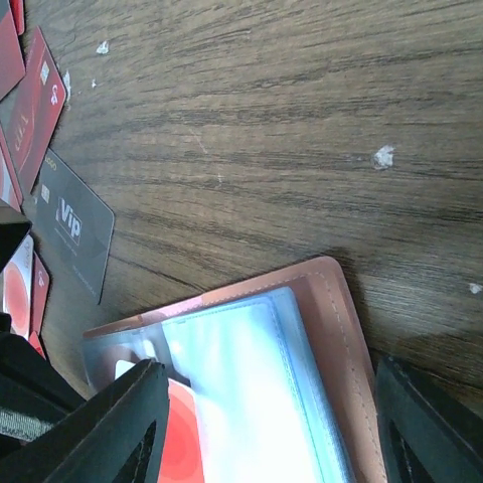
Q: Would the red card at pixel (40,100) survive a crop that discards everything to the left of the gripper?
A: no
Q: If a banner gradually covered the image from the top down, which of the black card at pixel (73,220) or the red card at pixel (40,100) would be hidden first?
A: the red card
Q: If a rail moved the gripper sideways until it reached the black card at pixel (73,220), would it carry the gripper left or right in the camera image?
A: left
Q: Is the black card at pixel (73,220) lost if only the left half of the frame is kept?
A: no
